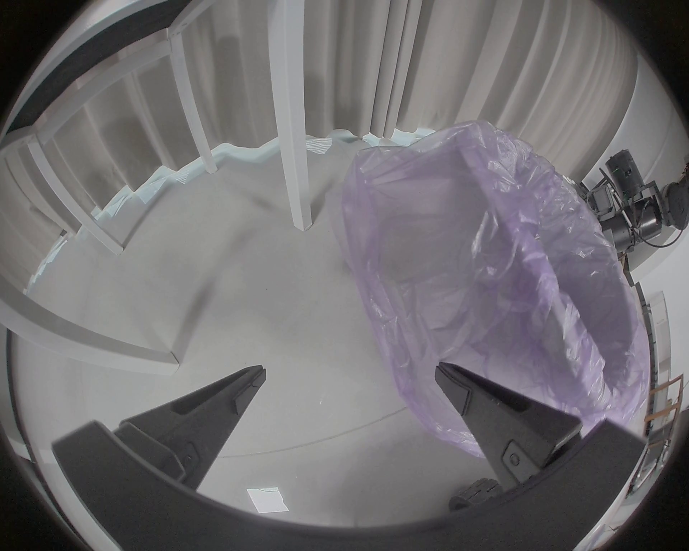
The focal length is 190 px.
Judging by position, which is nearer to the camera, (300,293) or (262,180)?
(300,293)

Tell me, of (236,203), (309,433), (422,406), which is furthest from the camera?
(236,203)

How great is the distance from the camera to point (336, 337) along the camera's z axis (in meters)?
0.259

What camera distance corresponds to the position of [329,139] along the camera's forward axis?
53.5cm

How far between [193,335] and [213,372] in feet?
0.228

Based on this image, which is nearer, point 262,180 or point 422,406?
point 422,406

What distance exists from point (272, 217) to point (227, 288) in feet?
0.539

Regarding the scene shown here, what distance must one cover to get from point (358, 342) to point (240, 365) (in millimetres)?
174

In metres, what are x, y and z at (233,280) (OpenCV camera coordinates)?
(-0.187, 0.008, 0.281)

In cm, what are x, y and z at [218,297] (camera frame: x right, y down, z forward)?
(-20.7, 3.6, 26.6)

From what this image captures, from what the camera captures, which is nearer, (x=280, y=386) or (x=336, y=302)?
(x=280, y=386)

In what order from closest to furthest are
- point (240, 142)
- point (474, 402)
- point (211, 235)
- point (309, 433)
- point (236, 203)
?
point (474, 402) → point (309, 433) → point (211, 235) → point (236, 203) → point (240, 142)

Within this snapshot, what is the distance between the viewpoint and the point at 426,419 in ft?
0.693

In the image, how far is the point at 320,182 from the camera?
1.364ft

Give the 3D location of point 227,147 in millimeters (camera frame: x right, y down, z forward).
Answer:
(-394, -432, 478)

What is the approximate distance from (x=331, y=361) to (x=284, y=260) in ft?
0.591

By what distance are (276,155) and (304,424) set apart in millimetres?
632

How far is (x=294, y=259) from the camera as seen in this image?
1.016 feet

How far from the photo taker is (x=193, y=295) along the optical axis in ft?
0.859

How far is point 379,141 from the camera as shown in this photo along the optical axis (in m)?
0.535

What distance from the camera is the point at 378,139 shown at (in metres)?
0.529

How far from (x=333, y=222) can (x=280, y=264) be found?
13.3 centimetres

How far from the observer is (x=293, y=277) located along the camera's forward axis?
294 mm
